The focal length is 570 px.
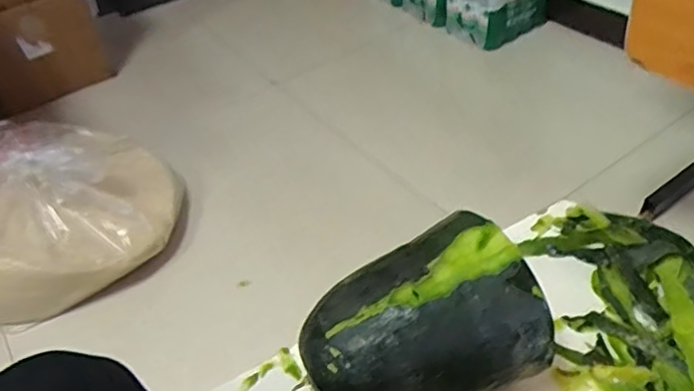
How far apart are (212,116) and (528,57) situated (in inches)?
33.99

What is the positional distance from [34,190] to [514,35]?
120.5 centimetres

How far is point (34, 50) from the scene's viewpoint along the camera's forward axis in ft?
5.263

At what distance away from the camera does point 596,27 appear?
63.17 inches

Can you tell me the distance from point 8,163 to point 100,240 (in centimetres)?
21.8

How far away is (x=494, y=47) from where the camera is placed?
153.0cm

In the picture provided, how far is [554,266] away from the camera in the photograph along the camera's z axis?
695 millimetres

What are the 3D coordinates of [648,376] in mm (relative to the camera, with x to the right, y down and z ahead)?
(311, 187, 576)

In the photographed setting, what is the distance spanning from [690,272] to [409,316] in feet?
1.160

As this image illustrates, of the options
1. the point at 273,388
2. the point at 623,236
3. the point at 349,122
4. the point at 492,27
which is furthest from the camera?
the point at 349,122

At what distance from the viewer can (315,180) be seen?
1.354 meters

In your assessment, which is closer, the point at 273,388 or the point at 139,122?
the point at 273,388

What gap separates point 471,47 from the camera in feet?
5.209

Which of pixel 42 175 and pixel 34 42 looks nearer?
pixel 42 175

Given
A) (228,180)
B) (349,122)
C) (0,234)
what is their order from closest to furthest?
(0,234)
(228,180)
(349,122)

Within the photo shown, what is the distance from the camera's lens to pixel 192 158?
1.575 metres

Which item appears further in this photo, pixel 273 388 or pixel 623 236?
pixel 623 236

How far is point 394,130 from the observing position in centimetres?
159.1

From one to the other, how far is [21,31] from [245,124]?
61.9 cm

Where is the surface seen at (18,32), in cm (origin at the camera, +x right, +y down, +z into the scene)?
(-86.2, -42.8, 153.0)

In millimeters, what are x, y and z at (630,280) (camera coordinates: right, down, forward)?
(328, 99, 649)

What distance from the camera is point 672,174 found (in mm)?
1098

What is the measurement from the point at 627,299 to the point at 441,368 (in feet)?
0.925
